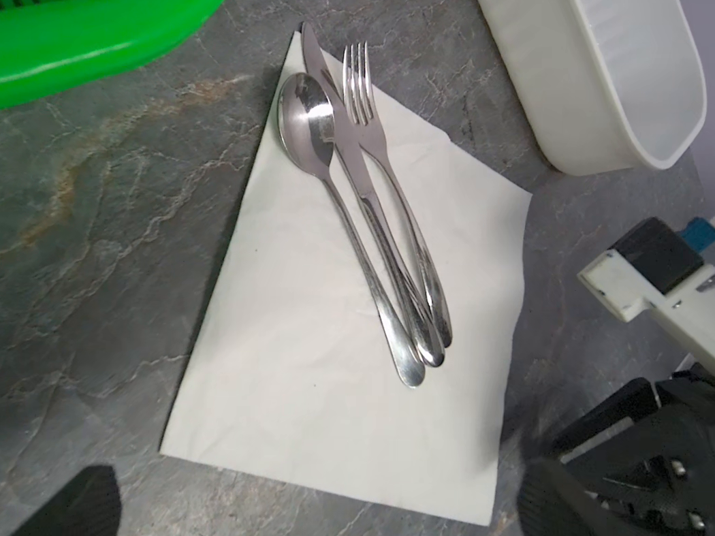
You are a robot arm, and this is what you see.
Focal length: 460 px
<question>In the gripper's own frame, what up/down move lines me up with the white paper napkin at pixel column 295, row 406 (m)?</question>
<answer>Down 0.076 meters</answer>
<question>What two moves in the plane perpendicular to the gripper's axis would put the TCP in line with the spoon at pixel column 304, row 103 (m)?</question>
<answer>Right 0.001 meters; up 0.038 meters</answer>
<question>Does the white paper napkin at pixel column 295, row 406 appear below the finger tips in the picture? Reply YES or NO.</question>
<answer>NO</answer>
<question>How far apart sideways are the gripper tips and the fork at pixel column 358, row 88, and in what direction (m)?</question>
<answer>Right 0.032 meters</answer>
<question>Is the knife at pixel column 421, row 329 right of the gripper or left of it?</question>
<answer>Right</answer>
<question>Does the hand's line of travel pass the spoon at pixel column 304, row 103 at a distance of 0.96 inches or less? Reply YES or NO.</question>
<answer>NO</answer>
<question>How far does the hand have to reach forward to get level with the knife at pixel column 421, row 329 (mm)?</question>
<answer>144 millimeters</answer>
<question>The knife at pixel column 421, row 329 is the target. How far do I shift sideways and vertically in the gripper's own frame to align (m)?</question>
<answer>Right 0.066 meters; down 0.073 meters</answer>
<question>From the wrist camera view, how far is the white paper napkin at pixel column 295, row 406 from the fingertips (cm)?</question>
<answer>12.1 centimeters</answer>
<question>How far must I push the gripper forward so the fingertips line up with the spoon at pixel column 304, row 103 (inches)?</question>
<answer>6.7 inches</answer>
